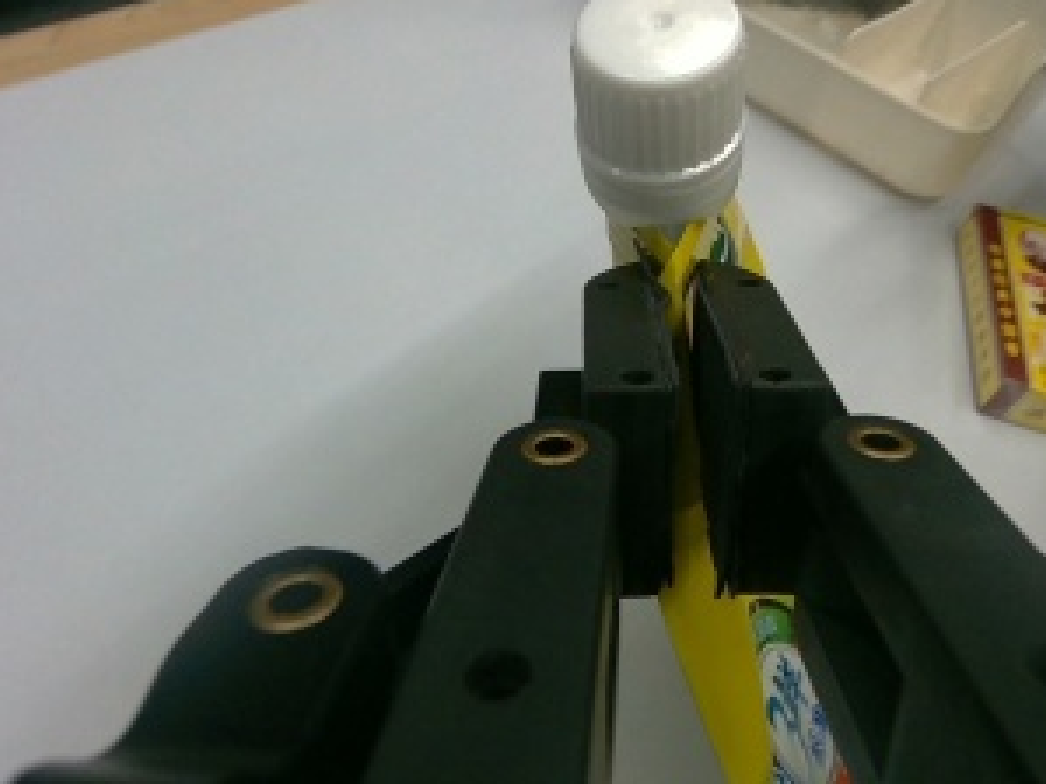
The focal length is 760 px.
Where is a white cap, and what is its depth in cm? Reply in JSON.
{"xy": [659, 78], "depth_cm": 9.7}
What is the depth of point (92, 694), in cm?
20.1
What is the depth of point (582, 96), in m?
0.105
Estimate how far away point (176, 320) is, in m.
0.281
